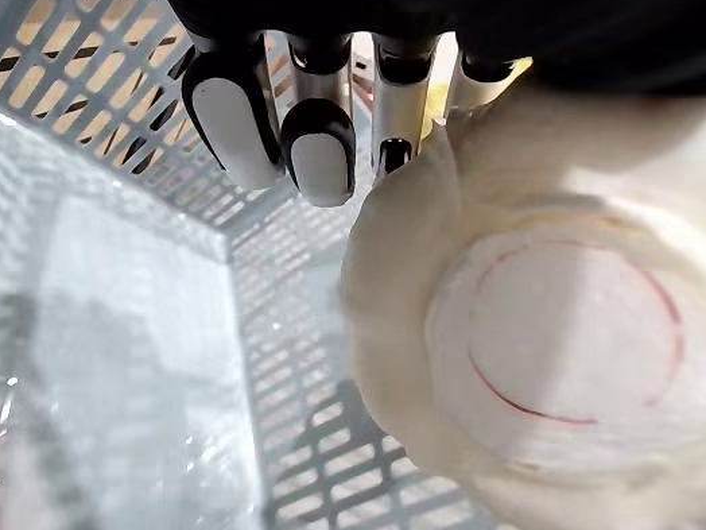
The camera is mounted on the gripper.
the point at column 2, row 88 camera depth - 25.2 centimeters
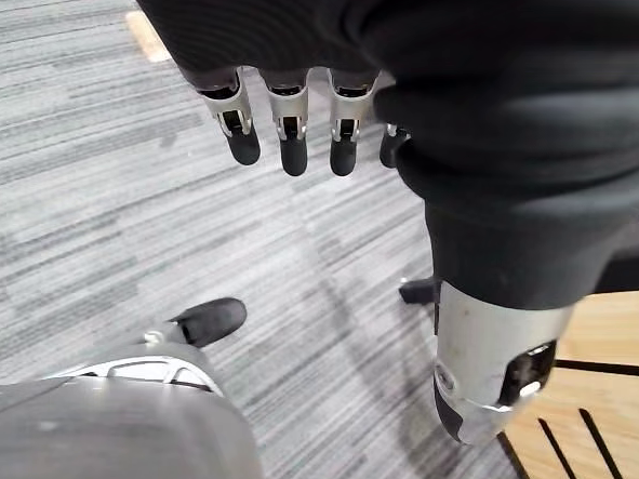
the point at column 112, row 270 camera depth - 54.8 centimeters
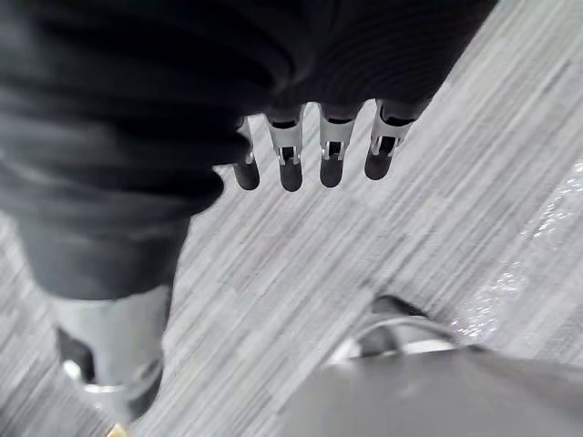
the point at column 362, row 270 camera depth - 58.4 centimeters
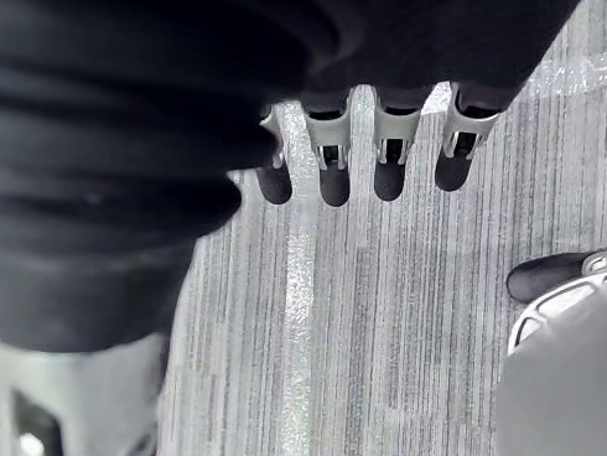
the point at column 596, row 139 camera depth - 47.7 centimeters
